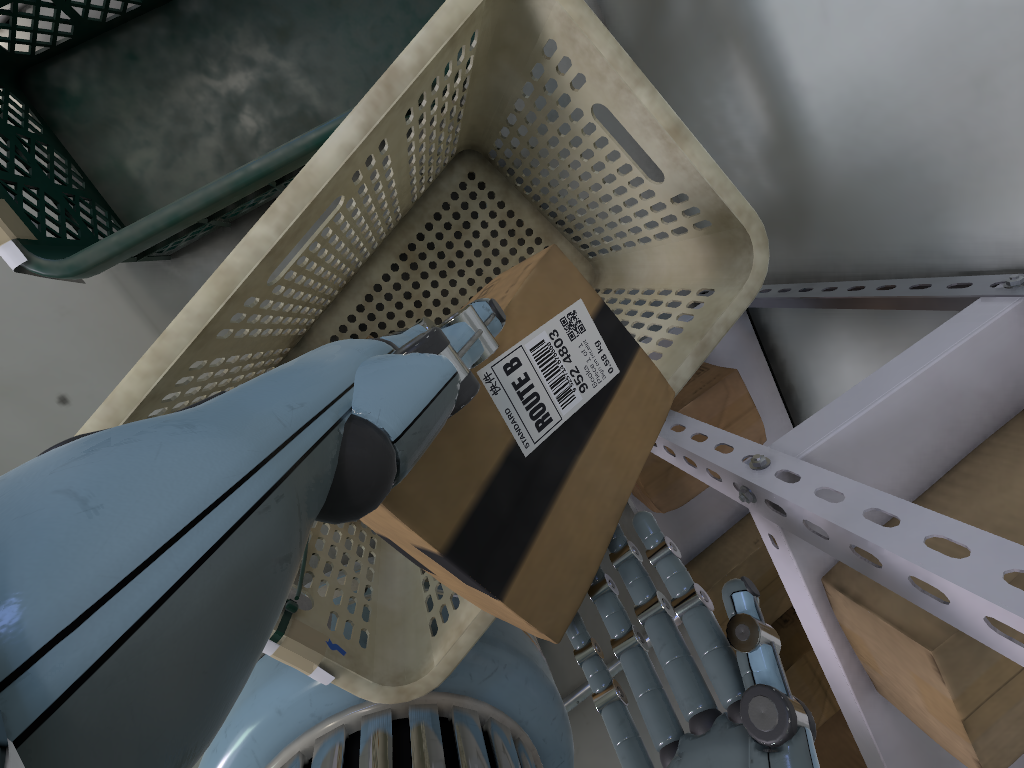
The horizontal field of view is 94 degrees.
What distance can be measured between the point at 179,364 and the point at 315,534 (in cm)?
27.7

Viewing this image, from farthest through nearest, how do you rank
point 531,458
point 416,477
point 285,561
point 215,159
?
point 215,159
point 531,458
point 416,477
point 285,561

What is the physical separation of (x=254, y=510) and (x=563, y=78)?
51.5 centimetres

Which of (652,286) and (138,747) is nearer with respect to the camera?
(138,747)

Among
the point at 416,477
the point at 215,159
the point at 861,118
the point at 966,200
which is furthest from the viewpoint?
the point at 215,159

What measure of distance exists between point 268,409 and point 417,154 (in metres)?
0.512

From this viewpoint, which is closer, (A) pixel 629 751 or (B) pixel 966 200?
(A) pixel 629 751

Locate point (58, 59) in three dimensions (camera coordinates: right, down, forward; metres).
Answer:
(-0.524, -0.375, 0.555)

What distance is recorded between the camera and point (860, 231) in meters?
0.534

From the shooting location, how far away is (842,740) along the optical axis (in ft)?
2.824

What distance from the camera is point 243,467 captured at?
7.0 cm

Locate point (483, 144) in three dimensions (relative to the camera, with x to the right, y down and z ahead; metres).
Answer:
(-0.039, -0.329, 0.659)

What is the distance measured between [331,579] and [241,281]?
0.337 meters

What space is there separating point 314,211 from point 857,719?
64.9cm

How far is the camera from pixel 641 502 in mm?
757

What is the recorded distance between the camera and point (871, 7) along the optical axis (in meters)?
0.412

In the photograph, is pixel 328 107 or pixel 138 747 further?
pixel 328 107

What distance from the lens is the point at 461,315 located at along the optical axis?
0.169 meters

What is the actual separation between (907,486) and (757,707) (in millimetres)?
272

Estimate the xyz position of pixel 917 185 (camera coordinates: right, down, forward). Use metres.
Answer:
(0.386, -0.189, 0.457)

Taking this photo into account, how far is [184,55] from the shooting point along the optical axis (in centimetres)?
58.3

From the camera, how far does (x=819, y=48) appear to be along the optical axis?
0.467m

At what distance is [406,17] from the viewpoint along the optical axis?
2.081 ft
